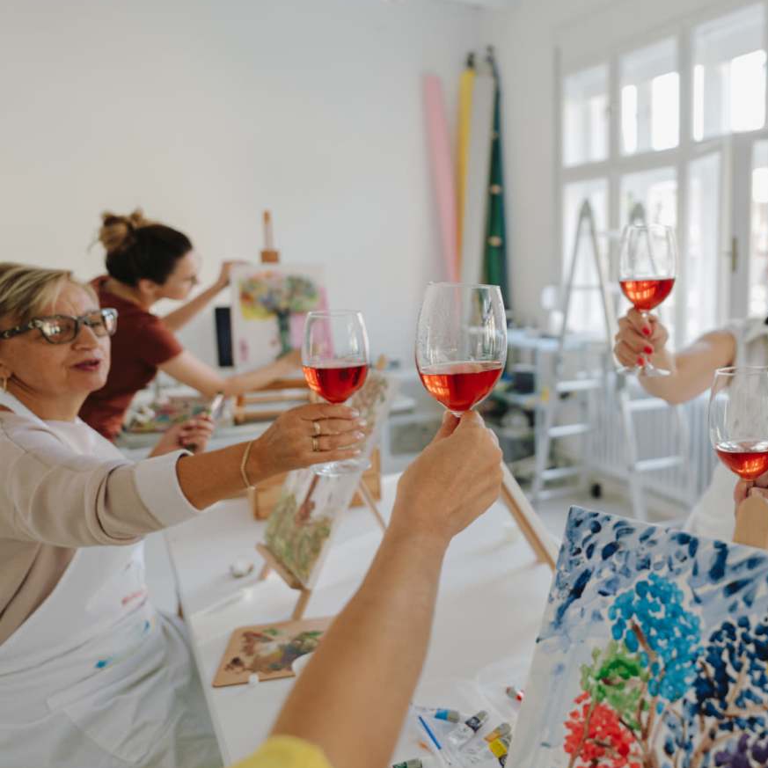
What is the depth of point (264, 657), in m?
1.327
